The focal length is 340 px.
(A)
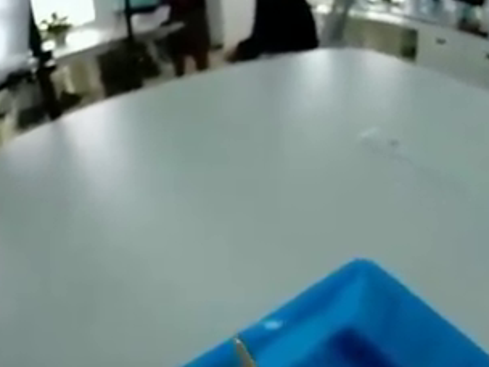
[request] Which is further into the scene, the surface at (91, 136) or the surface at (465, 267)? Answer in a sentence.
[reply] Comparing the surface at (465, 267) and the surface at (91, 136), the more distant object is the surface at (91, 136).
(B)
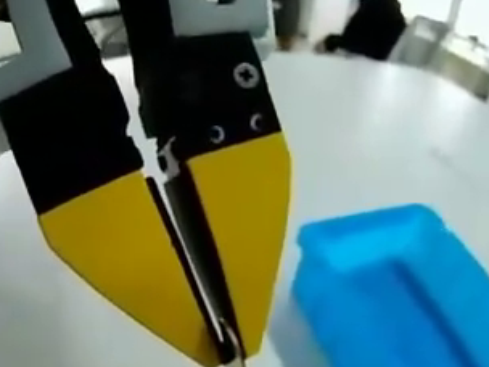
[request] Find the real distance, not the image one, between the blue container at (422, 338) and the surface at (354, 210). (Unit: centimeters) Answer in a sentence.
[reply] The distance from the blue container at (422, 338) to the surface at (354, 210) is 14.3 centimetres.
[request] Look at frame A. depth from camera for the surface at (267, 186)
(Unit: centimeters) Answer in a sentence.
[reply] Along the camera's viewing axis, the surface at (267, 186) is 34.7 centimetres out.
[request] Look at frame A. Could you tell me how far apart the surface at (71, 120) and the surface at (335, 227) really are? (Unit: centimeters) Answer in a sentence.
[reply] In the real scene, the surface at (71, 120) and the surface at (335, 227) are separated by 51.8 centimetres, point to point.
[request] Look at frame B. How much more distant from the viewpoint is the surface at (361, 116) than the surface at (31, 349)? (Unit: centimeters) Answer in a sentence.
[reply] The surface at (361, 116) is farther from the camera than the surface at (31, 349) by 35.4 centimetres.
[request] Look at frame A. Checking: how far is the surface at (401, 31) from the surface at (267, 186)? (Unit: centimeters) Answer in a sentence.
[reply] As the crow flies, the surface at (401, 31) to the surface at (267, 186) is 292.6 centimetres.
